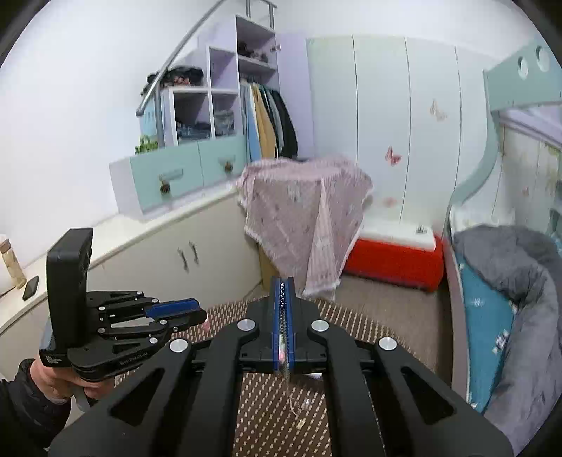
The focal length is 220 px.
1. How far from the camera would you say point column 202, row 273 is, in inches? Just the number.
40.0
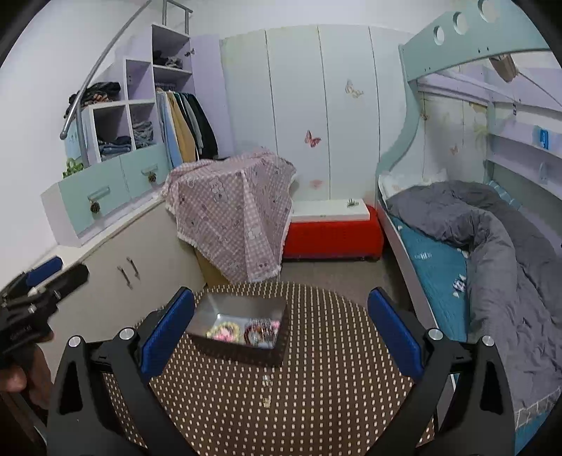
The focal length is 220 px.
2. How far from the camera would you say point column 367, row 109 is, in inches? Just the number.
51.8
